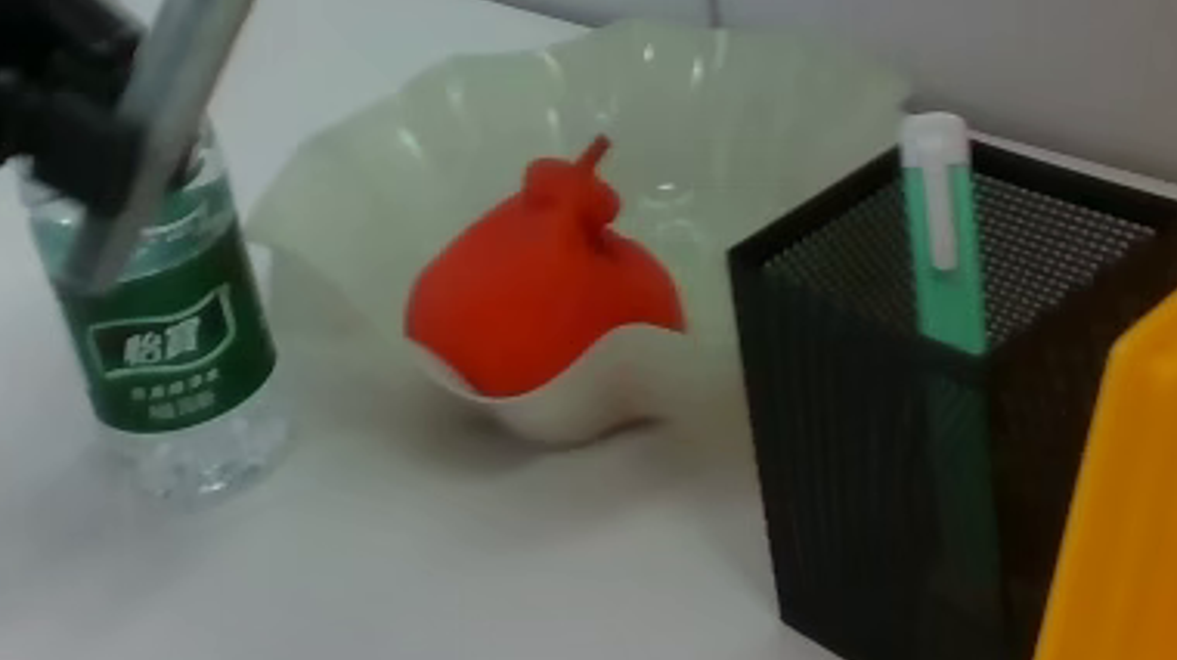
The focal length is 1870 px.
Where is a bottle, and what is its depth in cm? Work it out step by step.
Pixel: (171, 345)
Edges: (76, 350), (259, 301)
Size in the image = √((259 - 76)² + (350 - 301)²) = 189 px
Actual size ≈ 5.5 cm
Distance = focal length · actual size / size in the image = 1870 · 5.5 / 189 = 54.4 cm
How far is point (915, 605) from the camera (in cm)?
42.4
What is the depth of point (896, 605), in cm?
42.9
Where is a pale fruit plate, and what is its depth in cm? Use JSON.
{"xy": [729, 125], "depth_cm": 65.1}
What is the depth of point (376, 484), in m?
0.562
